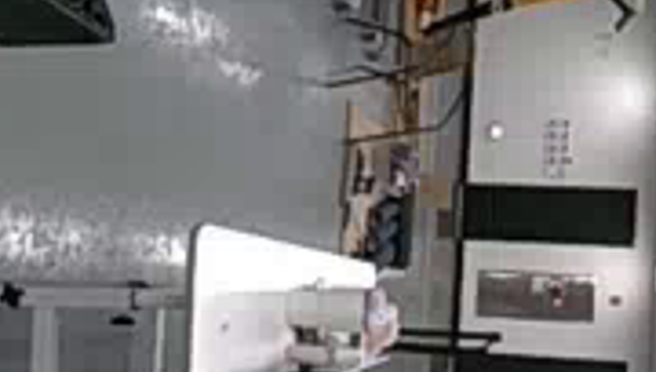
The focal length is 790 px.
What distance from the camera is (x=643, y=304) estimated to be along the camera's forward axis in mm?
9485

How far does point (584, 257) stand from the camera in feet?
31.882

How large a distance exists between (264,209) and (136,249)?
43.87 inches

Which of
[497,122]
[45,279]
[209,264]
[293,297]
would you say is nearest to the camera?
[209,264]

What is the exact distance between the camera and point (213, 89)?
117.48 inches

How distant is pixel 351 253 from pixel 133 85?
2693mm

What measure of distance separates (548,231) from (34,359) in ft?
29.900

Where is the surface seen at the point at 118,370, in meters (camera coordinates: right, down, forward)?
(-0.605, 0.539, 2.313)

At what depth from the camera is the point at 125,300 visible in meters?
1.310

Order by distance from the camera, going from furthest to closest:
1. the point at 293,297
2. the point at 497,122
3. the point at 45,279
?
the point at 497,122
the point at 45,279
the point at 293,297

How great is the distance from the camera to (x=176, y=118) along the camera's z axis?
271.7 centimetres

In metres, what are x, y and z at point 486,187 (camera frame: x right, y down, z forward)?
(2.051, 0.031, 10.085)

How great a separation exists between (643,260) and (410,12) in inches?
201.81

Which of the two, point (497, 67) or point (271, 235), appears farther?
point (497, 67)

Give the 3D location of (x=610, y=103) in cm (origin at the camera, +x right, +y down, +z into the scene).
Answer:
(351.3, -101.8, 967.0)

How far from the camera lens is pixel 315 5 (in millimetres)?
4143

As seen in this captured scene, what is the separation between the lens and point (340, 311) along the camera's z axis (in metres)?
1.528

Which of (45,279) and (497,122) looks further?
(497,122)

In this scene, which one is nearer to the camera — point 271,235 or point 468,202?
point 271,235

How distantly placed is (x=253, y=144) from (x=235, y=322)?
2.123 meters

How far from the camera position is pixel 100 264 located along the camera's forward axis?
226.7 cm

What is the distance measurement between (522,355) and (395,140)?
5.202m

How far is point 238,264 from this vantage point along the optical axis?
133.9cm
